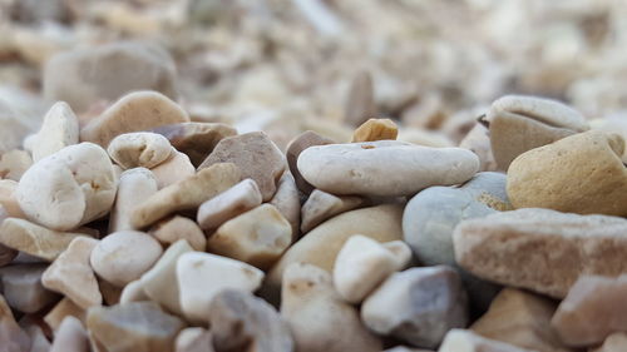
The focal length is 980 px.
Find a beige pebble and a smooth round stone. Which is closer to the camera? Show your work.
Beige pebble: pixel (133, 117), depth ≈ 26.9 cm
Smooth round stone: pixel (384, 167), depth ≈ 22.5 cm
Compare the depths: 22.5 < 26.9
Closer to the camera: smooth round stone
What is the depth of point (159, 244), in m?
0.21
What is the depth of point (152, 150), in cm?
23.7
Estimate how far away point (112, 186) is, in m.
0.23
